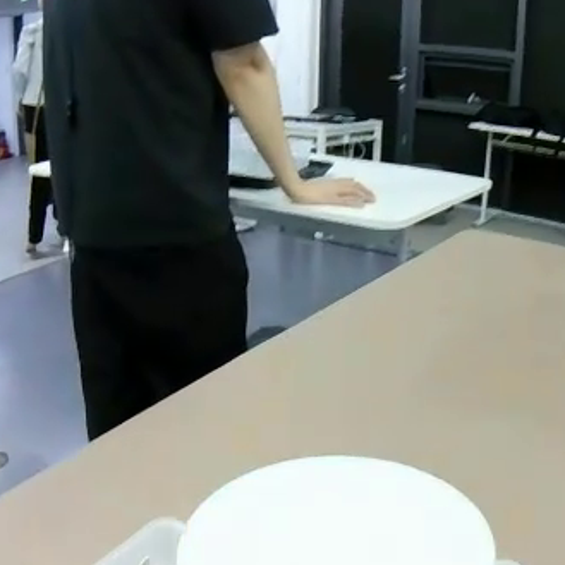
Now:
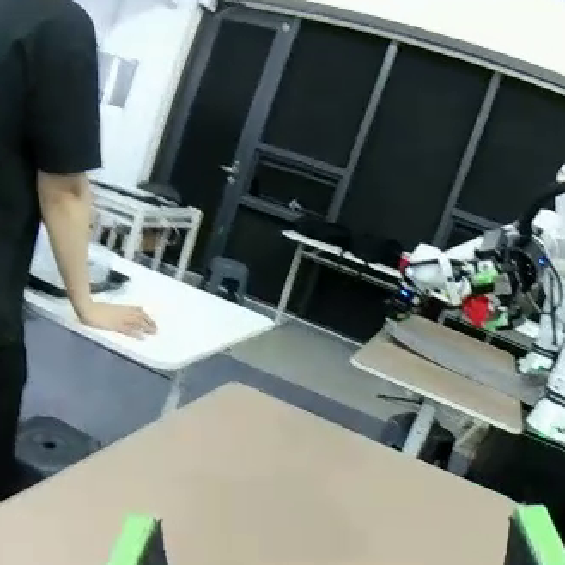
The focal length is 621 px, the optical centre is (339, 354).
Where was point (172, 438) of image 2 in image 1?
[422, 278]
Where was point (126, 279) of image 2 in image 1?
[328, 165]
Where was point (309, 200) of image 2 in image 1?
[486, 90]
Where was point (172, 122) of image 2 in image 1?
[328, 46]
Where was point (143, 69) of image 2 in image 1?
[283, 1]
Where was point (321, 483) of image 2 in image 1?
out of view
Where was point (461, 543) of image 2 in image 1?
out of view
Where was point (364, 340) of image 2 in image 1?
out of view
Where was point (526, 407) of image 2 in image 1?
out of view
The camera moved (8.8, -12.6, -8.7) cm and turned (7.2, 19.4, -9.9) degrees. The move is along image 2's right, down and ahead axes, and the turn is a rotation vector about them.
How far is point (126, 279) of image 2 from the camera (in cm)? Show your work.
Match in image 1: (328, 165)
Lens distortion: too large to triangulate
Estimated depth ≈ 153.5 cm
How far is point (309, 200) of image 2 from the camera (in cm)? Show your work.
Match in image 1: (486, 90)
Lens distortion: too large to triangulate
Estimated depth ≈ 497.7 cm
